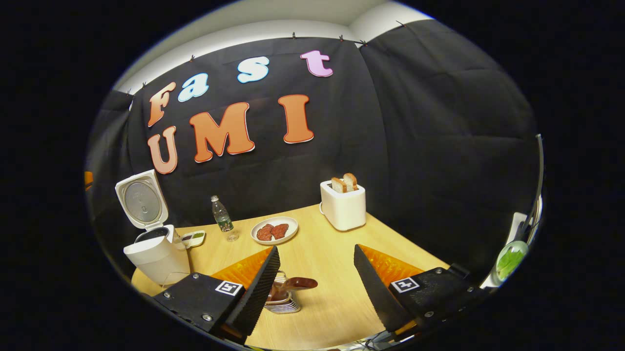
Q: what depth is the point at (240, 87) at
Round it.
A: 25 in
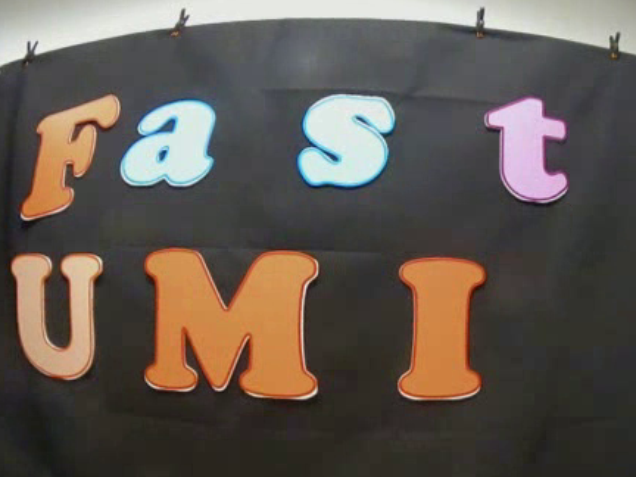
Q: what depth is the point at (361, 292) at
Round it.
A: 35 in
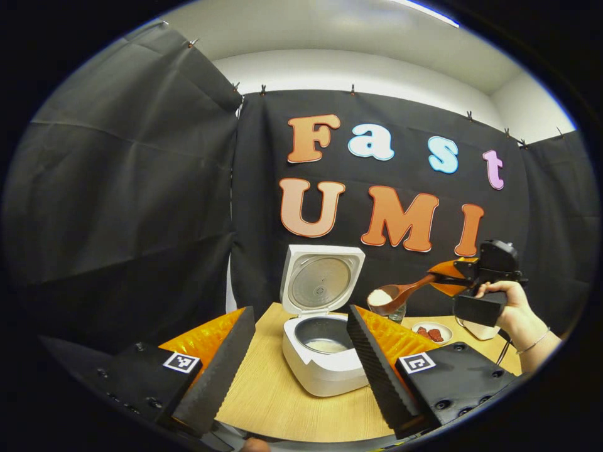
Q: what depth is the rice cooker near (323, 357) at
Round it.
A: 13 in
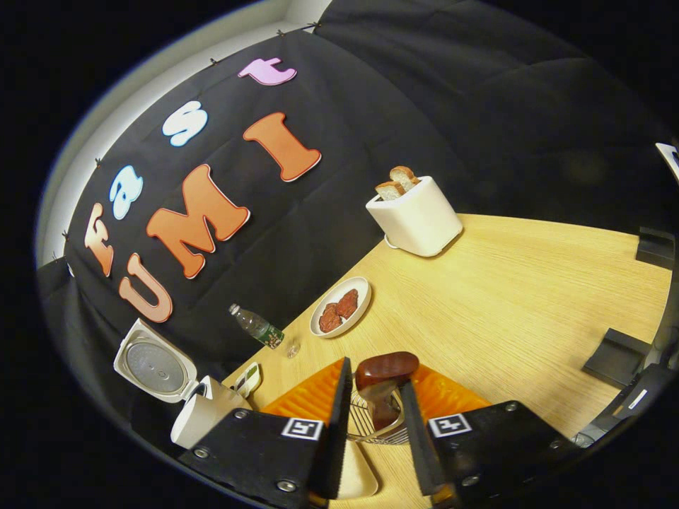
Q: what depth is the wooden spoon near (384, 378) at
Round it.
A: 4 in
